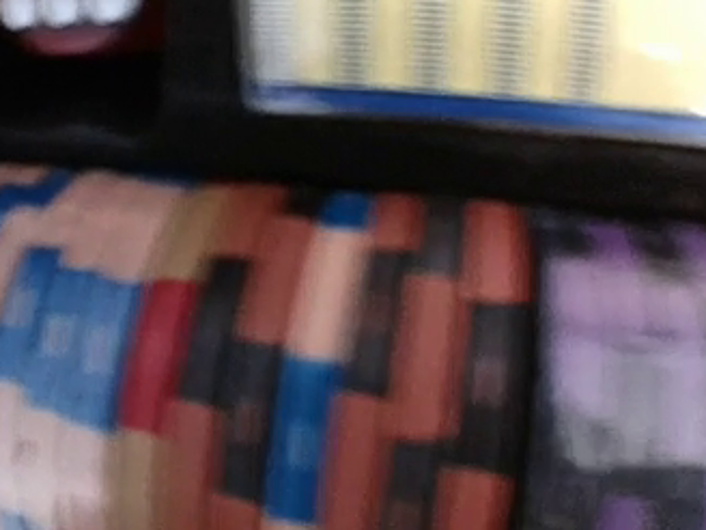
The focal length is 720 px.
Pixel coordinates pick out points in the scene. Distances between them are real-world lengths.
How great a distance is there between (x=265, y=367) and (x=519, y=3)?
0.028m

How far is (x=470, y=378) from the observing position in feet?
0.139

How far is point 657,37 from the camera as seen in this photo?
1.65 inches

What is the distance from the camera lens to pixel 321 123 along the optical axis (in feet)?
0.164

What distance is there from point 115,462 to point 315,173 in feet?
0.081

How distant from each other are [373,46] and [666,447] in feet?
0.103

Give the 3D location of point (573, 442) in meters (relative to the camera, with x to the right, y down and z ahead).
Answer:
(0.013, 0.011, 0.041)

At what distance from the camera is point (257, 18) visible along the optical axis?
46 millimetres

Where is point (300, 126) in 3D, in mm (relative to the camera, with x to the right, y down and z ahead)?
(-4, -10, 50)

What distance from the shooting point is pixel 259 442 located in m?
0.043

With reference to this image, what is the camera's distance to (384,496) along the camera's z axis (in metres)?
0.042

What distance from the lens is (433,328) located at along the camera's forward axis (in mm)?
44

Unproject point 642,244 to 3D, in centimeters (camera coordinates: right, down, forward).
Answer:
(2.0, -0.1, 4.8)

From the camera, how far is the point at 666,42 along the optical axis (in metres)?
0.042

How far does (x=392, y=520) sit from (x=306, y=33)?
31mm

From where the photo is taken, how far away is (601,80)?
0.146 ft

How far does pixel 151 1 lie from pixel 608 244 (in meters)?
0.038
